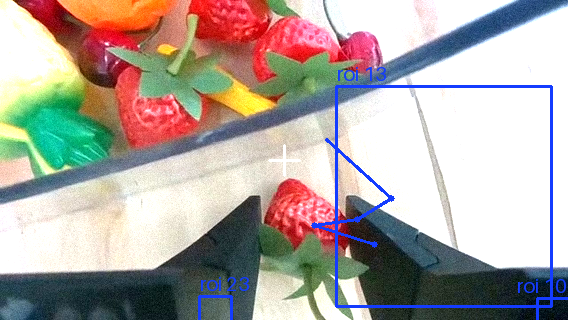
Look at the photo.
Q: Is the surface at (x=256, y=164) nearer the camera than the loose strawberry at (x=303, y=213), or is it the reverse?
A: The loose strawberry at (x=303, y=213)
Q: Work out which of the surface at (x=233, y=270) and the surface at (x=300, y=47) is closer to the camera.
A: The surface at (x=233, y=270)
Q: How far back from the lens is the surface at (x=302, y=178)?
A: 123 millimeters
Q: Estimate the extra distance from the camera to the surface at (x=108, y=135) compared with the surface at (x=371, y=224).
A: 25 millimeters
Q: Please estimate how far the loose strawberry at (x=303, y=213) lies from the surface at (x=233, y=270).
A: 36 millimeters
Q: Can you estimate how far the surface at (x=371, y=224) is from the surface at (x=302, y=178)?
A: 45 millimeters
